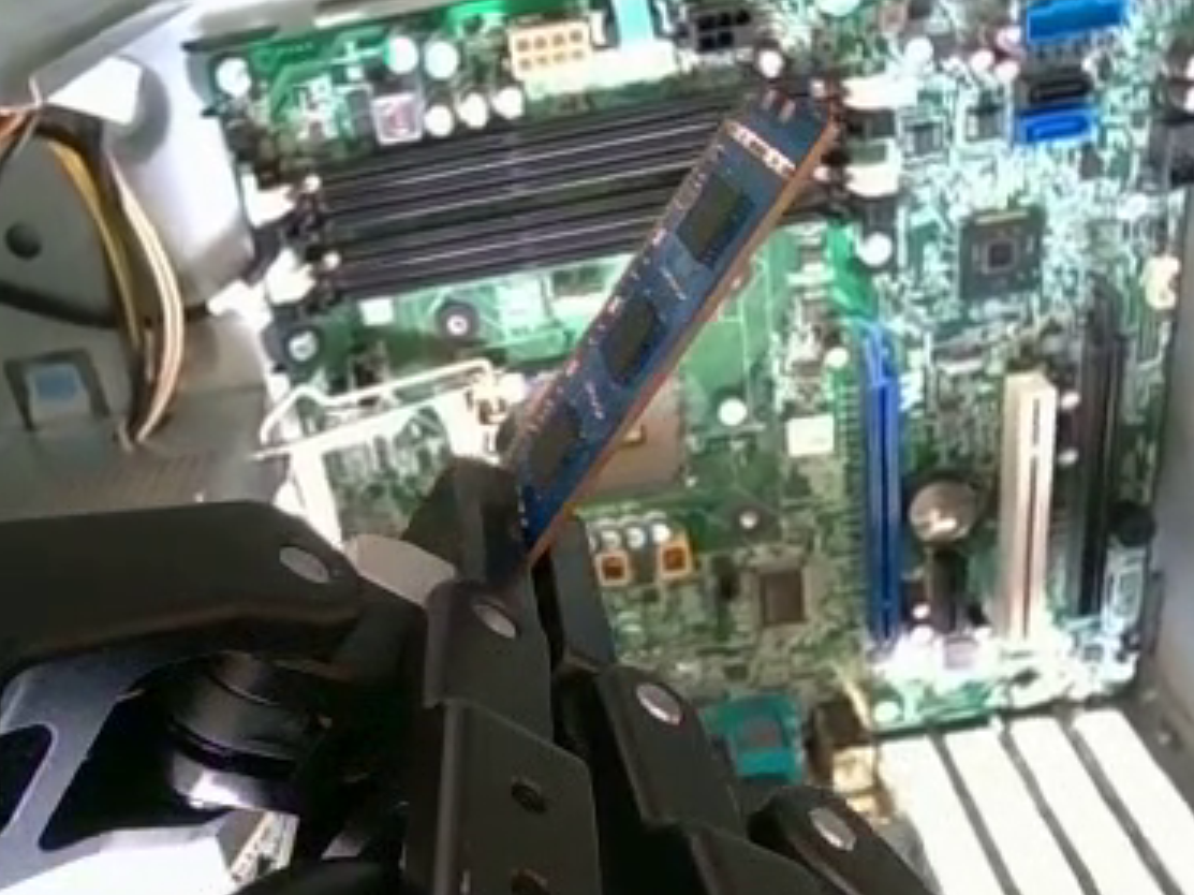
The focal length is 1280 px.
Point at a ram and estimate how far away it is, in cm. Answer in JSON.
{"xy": [674, 323], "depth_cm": 13.8}
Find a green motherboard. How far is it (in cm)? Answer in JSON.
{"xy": [944, 355], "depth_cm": 35.4}
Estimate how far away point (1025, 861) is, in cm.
36.5
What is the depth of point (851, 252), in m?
0.339
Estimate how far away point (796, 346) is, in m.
0.353
